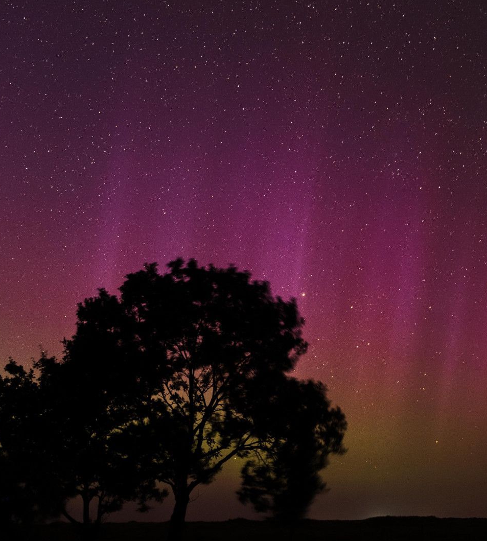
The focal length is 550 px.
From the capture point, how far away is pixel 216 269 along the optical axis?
24.6m

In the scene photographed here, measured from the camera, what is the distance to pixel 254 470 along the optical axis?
24.2m

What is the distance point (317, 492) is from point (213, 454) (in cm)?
522

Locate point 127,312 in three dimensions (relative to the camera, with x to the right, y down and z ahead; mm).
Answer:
(-5062, 1855, 23934)

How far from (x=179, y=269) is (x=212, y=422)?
271 inches

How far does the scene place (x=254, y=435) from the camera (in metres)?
23.6

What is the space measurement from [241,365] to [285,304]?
11.2ft

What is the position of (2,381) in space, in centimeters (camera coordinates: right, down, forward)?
(-1061, 489, 2426)

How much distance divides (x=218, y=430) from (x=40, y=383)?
8.17 m

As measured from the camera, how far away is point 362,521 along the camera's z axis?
4423cm

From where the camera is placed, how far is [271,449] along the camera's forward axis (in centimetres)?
2420

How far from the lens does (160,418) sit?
23.1 metres

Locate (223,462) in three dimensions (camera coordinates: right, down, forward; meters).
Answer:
(-0.90, 8.45, 24.07)

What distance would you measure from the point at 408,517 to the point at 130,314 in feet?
109

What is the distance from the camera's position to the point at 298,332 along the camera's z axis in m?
24.7

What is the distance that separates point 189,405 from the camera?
23.8 metres

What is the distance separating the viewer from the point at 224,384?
78.4 feet

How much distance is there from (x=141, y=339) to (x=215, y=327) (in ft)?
10.5
